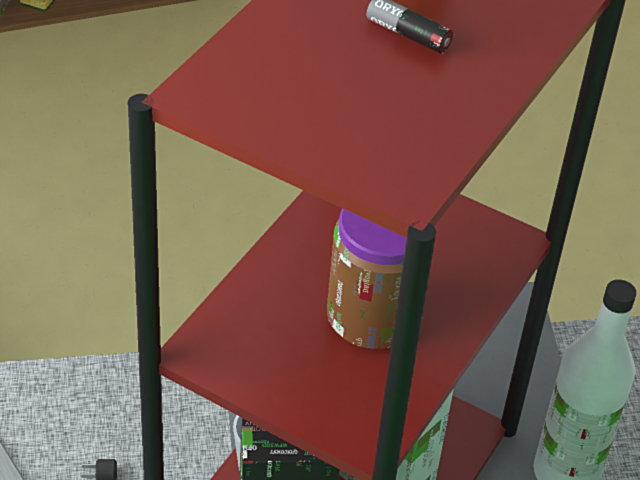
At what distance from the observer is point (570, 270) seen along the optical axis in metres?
3.145

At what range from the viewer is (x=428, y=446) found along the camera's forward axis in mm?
1557

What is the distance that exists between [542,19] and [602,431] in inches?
20.74

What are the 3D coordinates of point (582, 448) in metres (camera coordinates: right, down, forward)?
(0.279, 0.222, 1.607)

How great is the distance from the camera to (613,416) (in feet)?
5.170

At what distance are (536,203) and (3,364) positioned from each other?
1747 mm

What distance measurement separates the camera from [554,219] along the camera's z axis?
4.845 feet

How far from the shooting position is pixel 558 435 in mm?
1613

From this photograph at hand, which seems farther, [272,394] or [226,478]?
[226,478]

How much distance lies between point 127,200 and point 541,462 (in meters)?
1.707

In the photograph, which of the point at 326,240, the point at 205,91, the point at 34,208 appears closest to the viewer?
the point at 205,91

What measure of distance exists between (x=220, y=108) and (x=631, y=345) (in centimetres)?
86.0

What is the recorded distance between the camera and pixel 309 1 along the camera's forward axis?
1.243 meters

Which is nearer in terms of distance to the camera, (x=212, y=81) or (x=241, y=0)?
(x=212, y=81)

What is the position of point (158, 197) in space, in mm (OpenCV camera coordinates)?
(-344, -91, 3222)

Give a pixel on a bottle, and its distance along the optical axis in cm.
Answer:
[589, 394], 154.5 cm

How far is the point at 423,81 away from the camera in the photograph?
1.181 metres

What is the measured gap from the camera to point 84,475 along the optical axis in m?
1.643
